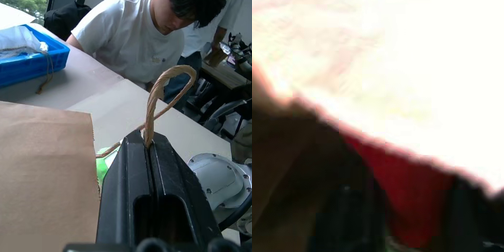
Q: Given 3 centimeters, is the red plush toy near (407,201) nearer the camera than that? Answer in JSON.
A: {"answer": false}
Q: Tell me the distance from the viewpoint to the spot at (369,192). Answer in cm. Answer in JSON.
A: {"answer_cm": 6.7}
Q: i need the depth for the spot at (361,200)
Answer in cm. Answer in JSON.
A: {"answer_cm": 6.5}
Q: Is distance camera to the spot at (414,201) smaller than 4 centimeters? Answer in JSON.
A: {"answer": false}
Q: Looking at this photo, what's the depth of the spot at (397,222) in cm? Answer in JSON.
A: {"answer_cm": 8.0}
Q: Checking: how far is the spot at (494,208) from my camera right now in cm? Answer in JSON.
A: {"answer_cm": 6.5}
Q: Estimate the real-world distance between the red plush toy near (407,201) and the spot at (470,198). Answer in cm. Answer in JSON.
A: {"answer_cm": 1.5}
